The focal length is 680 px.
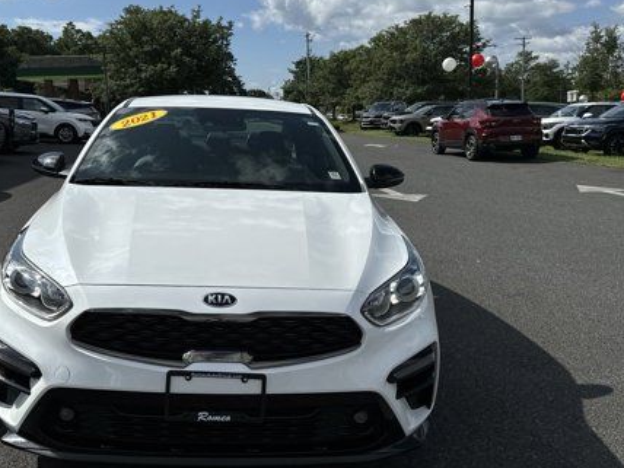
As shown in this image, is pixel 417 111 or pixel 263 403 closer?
pixel 263 403

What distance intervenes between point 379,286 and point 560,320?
2868mm

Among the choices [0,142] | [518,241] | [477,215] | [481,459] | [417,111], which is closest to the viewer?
[481,459]

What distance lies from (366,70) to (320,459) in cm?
6445

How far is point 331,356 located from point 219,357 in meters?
0.41

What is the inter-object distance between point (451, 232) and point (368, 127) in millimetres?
36031

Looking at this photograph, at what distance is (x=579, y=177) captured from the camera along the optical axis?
15.3 metres

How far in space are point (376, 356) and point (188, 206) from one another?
1.23 meters

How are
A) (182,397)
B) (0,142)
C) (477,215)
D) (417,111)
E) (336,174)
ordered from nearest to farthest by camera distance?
(182,397) < (336,174) < (477,215) < (0,142) < (417,111)

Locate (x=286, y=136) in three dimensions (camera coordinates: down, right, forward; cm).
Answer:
(-61, -16, 422)

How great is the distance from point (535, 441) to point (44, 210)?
104 inches

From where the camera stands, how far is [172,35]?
172 feet

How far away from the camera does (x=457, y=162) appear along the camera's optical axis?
19.2 meters

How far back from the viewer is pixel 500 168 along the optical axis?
17475mm

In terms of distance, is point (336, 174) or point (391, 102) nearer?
point (336, 174)

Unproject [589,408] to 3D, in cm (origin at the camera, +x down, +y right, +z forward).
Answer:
(89, 141, 364)

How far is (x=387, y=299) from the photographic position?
2.71 m

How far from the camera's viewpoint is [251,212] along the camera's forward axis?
3209mm

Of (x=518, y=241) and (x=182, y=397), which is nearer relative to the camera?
(x=182, y=397)

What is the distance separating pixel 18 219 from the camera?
8.36 meters

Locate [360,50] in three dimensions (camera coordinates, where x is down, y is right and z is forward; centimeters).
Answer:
(-2125, 558, 7939)

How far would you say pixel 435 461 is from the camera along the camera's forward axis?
119 inches

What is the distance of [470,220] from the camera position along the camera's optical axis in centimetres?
936
